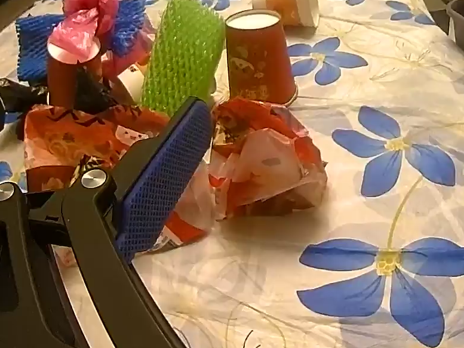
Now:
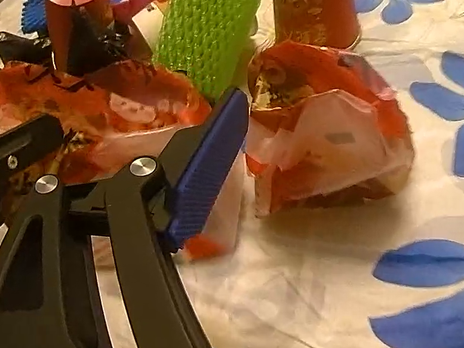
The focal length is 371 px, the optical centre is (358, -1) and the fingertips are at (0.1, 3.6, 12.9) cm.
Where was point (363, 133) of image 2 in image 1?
[286, 158]
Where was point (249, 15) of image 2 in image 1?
[210, 77]
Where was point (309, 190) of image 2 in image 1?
[251, 198]
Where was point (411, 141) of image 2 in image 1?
[323, 168]
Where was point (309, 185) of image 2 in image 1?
[252, 195]
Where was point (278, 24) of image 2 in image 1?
[231, 84]
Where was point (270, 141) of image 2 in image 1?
[224, 163]
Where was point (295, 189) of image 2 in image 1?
[243, 198]
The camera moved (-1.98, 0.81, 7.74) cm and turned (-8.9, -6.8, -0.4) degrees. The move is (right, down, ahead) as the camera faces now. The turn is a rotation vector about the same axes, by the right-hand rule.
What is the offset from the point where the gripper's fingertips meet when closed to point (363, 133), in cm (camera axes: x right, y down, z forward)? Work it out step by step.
Same point in image 1: (286, 158)
Lens distortion: too large to triangulate
Depth by eye ≈ 13.4 cm
Right of the camera ≈ 0.2 cm
Down from the camera ≈ 5.0 cm
From the fingertips = (right, down, depth) - fingertips = (0.2, 5.0, 13.4) - (0.1, 3.6, 12.9) = (0.1, 1.4, 0.5) cm
Between the fingers? maybe
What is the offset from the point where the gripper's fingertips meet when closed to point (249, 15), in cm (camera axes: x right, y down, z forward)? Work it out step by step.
Same point in image 1: (210, 77)
Lens distortion: too large to triangulate
Depth by eye ≈ 24.5 cm
Right of the camera ≈ -7.4 cm
Down from the camera ≈ 1.1 cm
From the fingertips = (right, down, depth) - fingertips = (-7.4, 1.1, 24.5) - (0.1, 3.6, 12.9) = (-7.5, -2.5, 11.6) cm
Between the fingers? no
